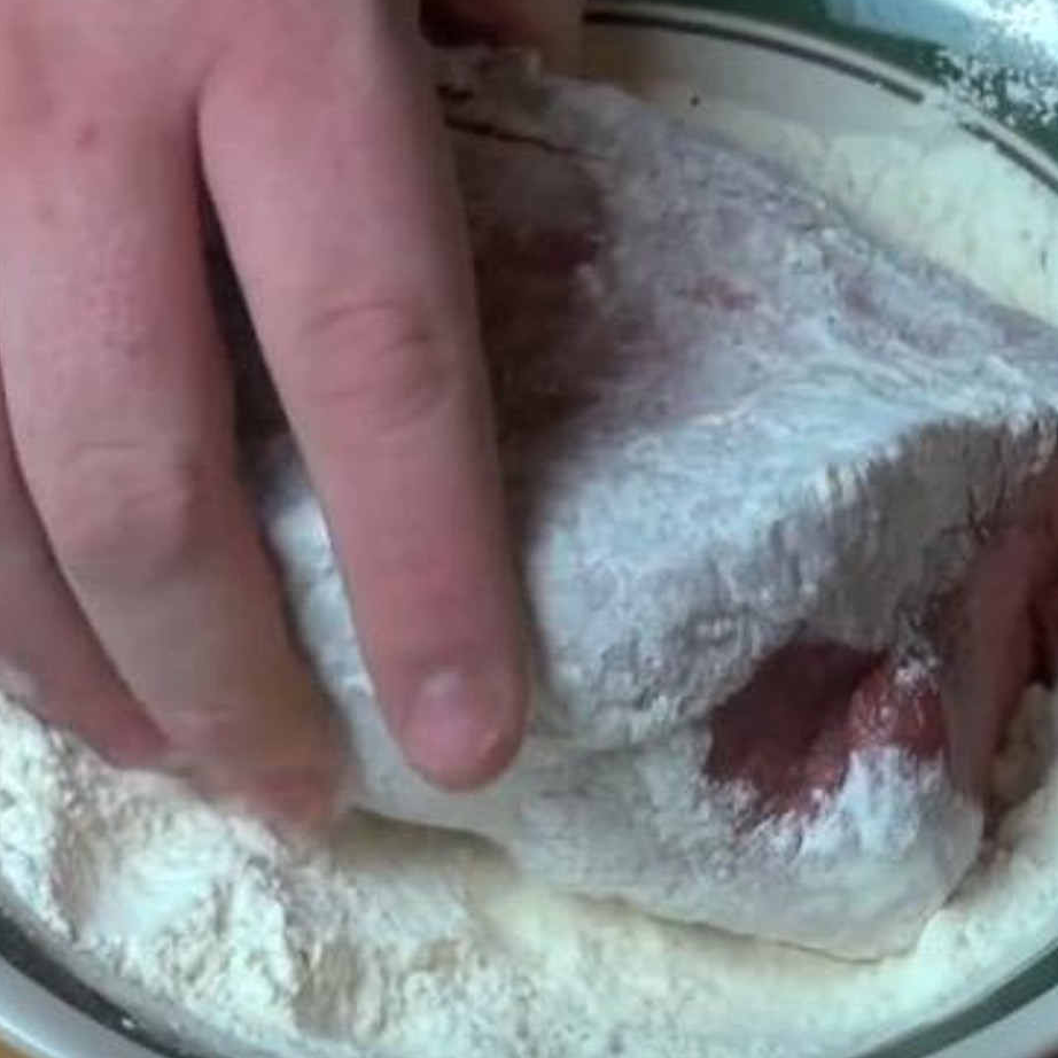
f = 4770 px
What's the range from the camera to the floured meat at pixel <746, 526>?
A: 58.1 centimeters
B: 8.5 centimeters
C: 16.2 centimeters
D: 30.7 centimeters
A: 58.1 centimeters
